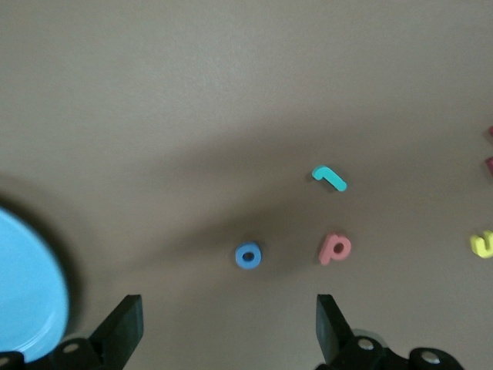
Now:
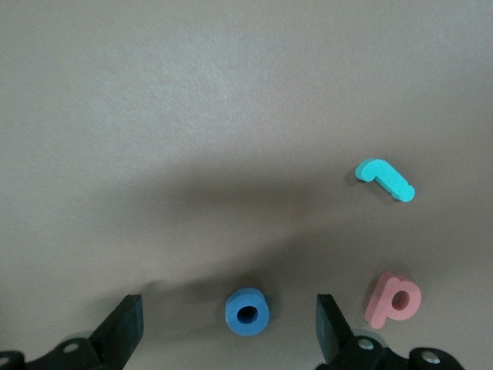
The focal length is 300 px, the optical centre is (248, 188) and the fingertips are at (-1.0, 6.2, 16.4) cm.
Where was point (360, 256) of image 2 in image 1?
[315, 222]
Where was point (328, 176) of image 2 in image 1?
[295, 176]
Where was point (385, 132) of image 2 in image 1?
[330, 150]
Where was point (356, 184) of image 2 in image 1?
[312, 180]
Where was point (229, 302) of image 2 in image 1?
[237, 250]
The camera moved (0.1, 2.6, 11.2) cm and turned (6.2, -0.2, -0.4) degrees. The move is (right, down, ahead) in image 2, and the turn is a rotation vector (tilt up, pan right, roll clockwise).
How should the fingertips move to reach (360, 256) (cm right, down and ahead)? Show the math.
Same point in image 1: (315, 222)
Lens distortion: small
Corrected for the turn = (315, 222) rotated by (-6.2, 0.2, 0.4) degrees = (317, 256)
Disparity in x = 317 − 360 = -43 px
Pixels from centre = 317 − 248 = 69 px
Depth = (focal length × move right − pixels from centre × move ahead) ÷ disparity = (300 × 0.1 − 69 × 11.2) ÷ (-43) = (30 − 772.8) ÷ (-43) = -742.8 ÷ (-43) = 17.3 cm
Right of the camera = (x − centre x) × depth ÷ focal length = (360 − 248) × 17.3 ÷ 300 = 6.5 cm
Down from the camera = (y − centre y) × depth ÷ focal length = (256 − 188) × 17.3 ÷ 300 = 3.9 cm
Offset = (right, down, depth) − fingertips = (6.5, 3.9, 17.3) − (-1.0, 6.2, 16.4) = (7.5, -2.3, 0.9) cm
Between the fingers? no
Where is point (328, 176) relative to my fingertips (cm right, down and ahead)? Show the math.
Same point in image 1: (295, 176)
Lens distortion: small
Corrected for the turn = (295, 176) rotated by (-6.2, 0.2, 0.4) degrees = (296, 209)
Disparity in y = 209 − 176 = 33 px
Pixels from centre = 209 − 188 = 21 px
Depth = (focal length × move down − pixels from centre × move ahead) ÷ disparity = (300 × 2.6 − 21 × 11.2) ÷ 33 = (780 − 235.2) ÷ 33 = 544.8 ÷ 33 = 16.5 cm
Right of the camera = (x − centre x) × depth ÷ focal length = (328 − 248) × 16.5 ÷ 300 = 4.4 cm
Down from the camera = (y − centre y) × depth ÷ focal length = (176 − 188) × 16.5 ÷ 300 = -0.7 cm
Offset = (right, down, depth) − fingertips = (4.4, -0.7, 16.5) − (-1.0, 6.2, 16.4) = (5.4, -6.9, 0.1) cm
Between the fingers? no
